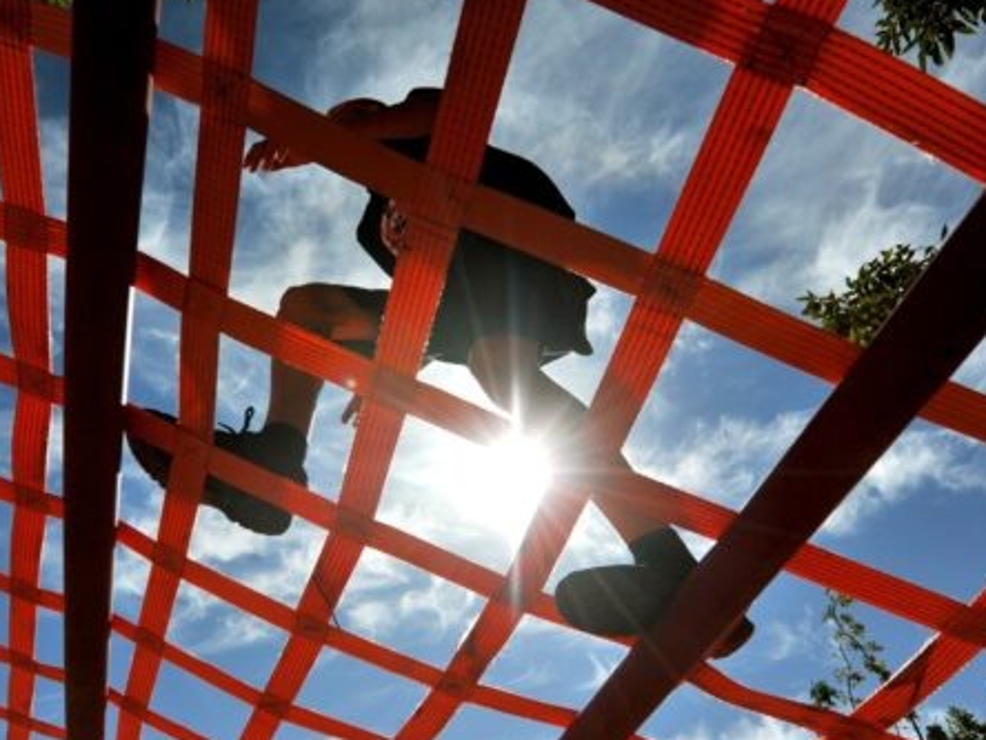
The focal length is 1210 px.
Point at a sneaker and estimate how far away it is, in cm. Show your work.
Location: (636, 592)
Endpoints: (556, 592), (751, 623)
Apparent span = √((751 - 556)² + (623 - 592)²) = 197 px
Physical span ≈ 26.1 cm
Distance = focal length · physical span / apparent span = 1210 · 26.1 / 197 = 160.3 cm
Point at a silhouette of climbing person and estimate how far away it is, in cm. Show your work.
Location: (471, 334)
Endpoints: (272, 143), (716, 654)
Apparent span = √((716 - 272)² + (654 - 143)²) = 677 px
Physical span ≈ 96.1 cm
Distance = focal length · physical span / apparent span = 1210 · 96.1 / 677 = 171.8 cm
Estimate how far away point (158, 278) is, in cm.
169.4
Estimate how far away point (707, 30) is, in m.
1.37
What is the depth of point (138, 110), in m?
1.26
